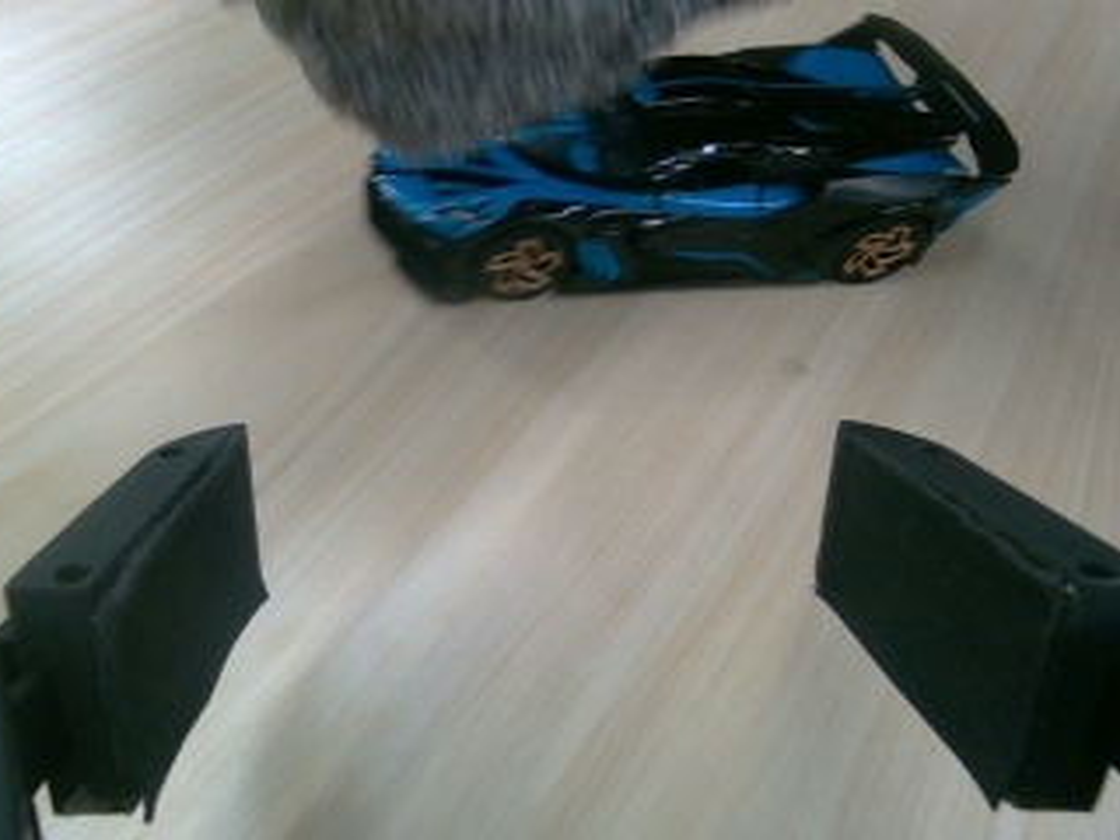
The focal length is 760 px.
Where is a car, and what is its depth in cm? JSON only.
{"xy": [782, 166], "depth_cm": 17.2}
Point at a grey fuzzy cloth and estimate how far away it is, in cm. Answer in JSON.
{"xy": [442, 71], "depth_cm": 11.1}
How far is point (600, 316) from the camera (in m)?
0.181
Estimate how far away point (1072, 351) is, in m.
0.189
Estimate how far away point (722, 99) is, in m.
0.173
